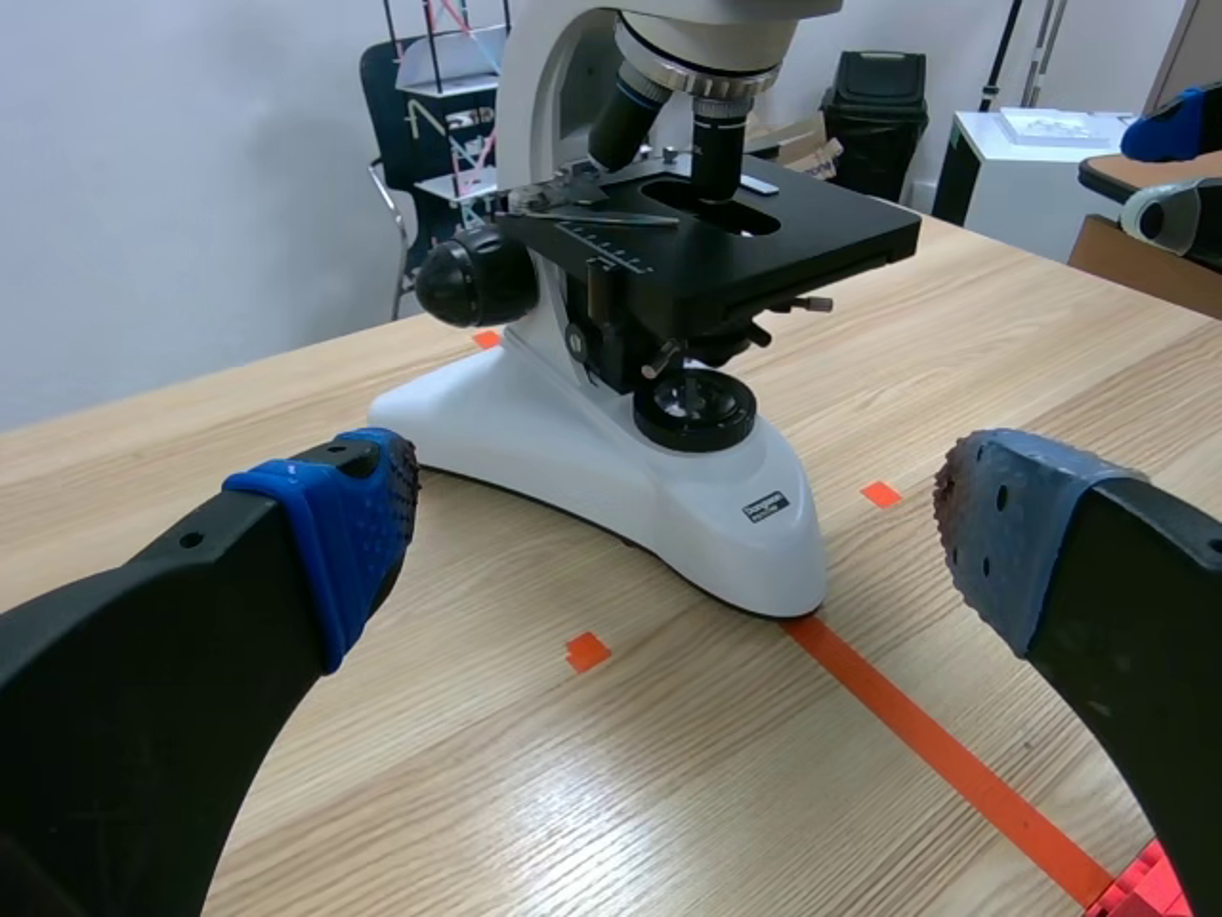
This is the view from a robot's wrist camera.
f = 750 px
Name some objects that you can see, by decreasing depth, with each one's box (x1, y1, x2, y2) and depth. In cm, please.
1. black trash bin: [823, 52, 928, 203], 218.8 cm
2. black chair: [361, 42, 496, 321], 133.3 cm
3. orange tape: [861, 481, 903, 508], 46.5 cm
4. orange tape: [567, 632, 611, 674], 37.3 cm
5. orange tape: [783, 617, 1111, 907], 30.2 cm
6. white microscope: [370, 0, 920, 619], 29.6 cm

